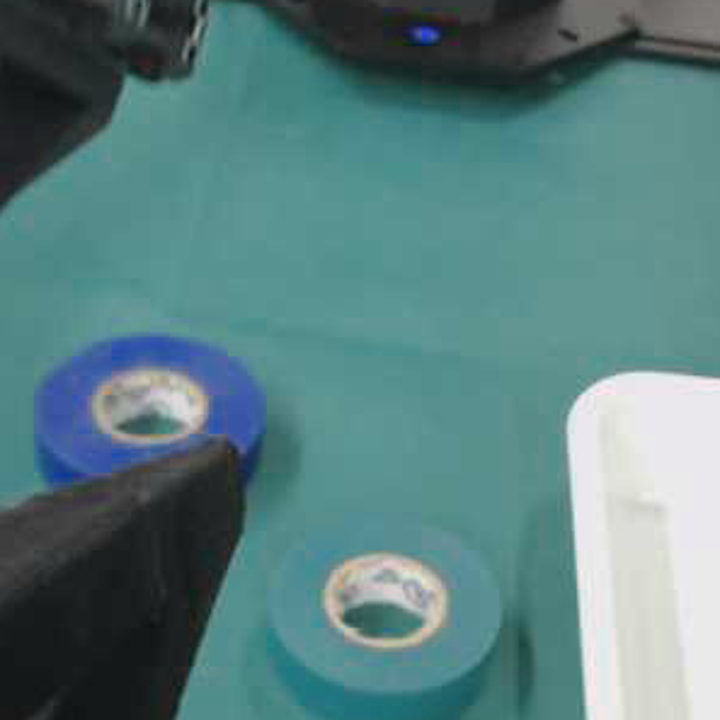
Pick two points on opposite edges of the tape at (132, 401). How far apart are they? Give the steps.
Physical size: about 7.2 cm
Opposite edges: (34, 414), (264, 405)
Apparent size = sqrt((264 - 34)^2 + (414 - 405)^2) = 230 px
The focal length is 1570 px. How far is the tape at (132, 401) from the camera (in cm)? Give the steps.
Depth = focal length * physical size / apparent size = 1570 * 7.2 / 230 = 49.1 cm
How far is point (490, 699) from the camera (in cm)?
46.8
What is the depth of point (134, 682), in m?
0.130
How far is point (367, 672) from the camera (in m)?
0.445
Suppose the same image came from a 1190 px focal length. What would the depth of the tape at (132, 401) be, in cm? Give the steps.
Depth = focal length * physical size / apparent size = 1190 * 7.2 / 230 = 37.3 cm
